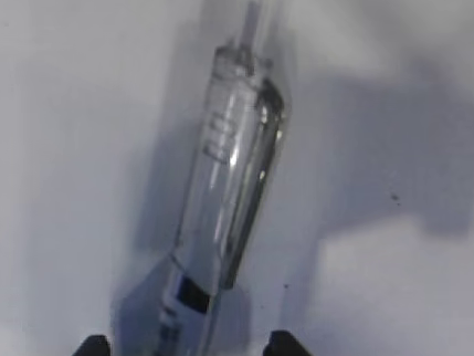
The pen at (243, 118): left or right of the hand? right
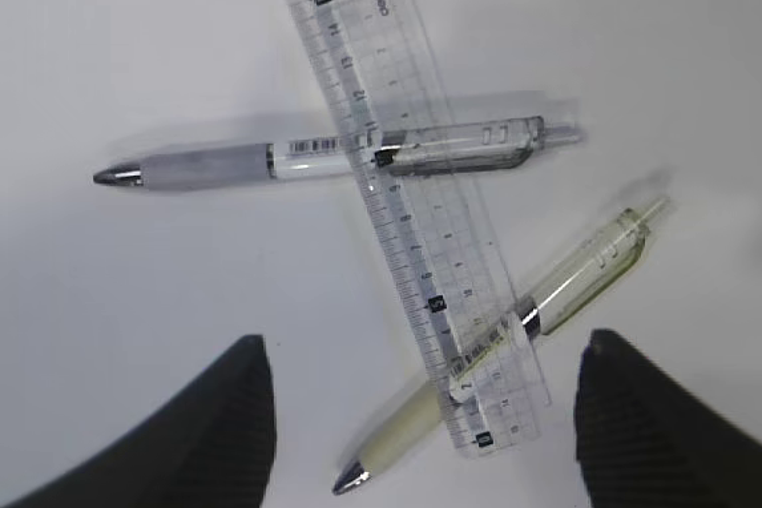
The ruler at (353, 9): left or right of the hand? left
